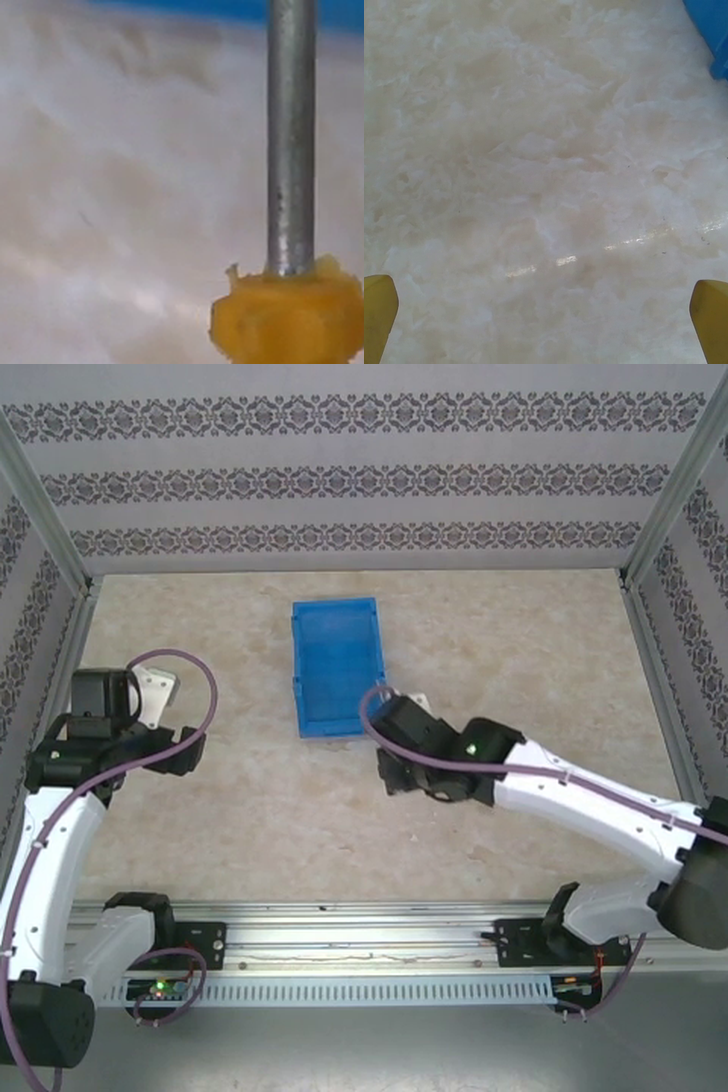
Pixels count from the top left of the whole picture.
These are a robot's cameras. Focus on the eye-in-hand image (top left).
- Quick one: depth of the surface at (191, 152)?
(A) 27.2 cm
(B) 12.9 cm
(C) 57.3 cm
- (A) 27.2 cm
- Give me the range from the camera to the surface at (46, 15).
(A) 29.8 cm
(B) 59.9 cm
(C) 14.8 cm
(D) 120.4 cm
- (A) 29.8 cm
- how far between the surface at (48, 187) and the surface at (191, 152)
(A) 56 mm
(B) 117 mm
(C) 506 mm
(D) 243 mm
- (A) 56 mm
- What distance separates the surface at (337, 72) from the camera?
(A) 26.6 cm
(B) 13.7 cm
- (A) 26.6 cm
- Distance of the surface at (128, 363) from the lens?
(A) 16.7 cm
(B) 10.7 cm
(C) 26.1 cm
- (C) 26.1 cm
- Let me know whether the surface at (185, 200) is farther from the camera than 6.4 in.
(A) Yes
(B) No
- (A) Yes
